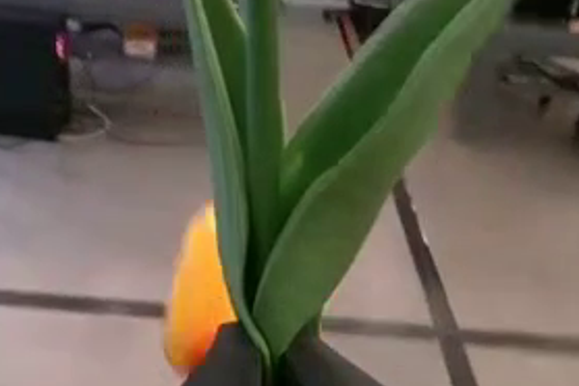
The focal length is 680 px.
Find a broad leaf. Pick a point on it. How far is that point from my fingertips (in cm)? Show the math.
Where the fingertips would meet: pixel (284, 356), depth ≈ 10.9 cm
Broad leaf: pixel (310, 252), depth ≈ 10.0 cm
Ahead = object depth - fingertip depth = 10.0 - 10.9 = -0.9 cm
Right of the fingertips ≈ 0.3 cm
Down from the fingertips ≈ -1.7 cm
Straight-line distance = √(ahead² + right² + down²) = √((-0.9)² + 0.3² + (-1.7)²) = 1.9 cm
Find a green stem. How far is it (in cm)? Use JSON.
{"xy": [262, 119], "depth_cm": 9.8}
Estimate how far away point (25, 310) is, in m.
1.962
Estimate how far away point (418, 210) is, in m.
2.608
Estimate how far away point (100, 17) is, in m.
2.930
